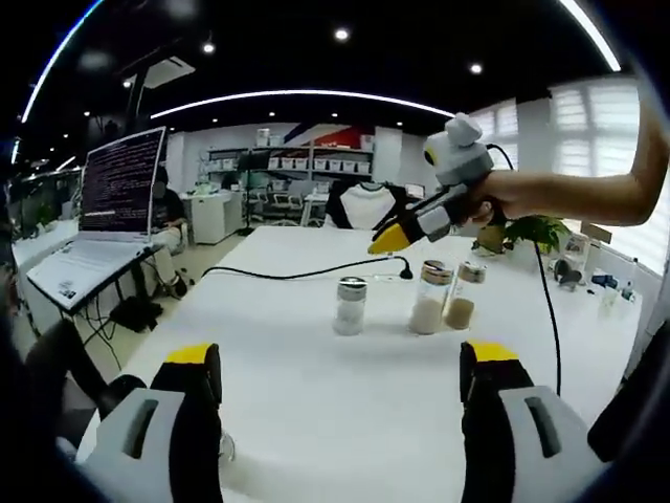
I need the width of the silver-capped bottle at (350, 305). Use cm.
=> ~4.0 centimetres
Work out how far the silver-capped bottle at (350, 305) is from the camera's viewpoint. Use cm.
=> ~32.4 centimetres
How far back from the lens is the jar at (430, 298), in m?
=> ~0.331 metres
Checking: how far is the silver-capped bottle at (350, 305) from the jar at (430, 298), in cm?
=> ~13.2 centimetres
